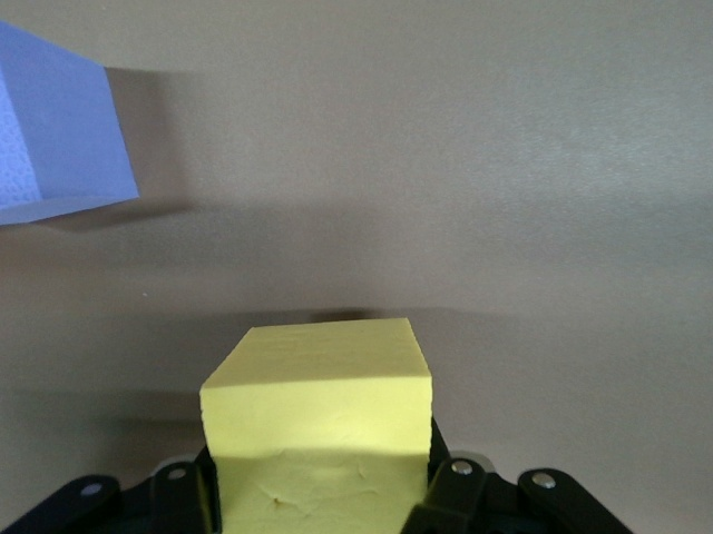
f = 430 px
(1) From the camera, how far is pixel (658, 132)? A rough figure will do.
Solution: 18 centimetres
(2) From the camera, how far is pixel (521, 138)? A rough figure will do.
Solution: 18 centimetres
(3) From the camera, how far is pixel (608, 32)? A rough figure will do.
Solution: 18 centimetres
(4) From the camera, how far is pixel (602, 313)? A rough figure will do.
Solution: 19 centimetres
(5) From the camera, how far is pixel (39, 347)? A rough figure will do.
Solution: 22 centimetres
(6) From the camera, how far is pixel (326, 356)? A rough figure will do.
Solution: 13 centimetres
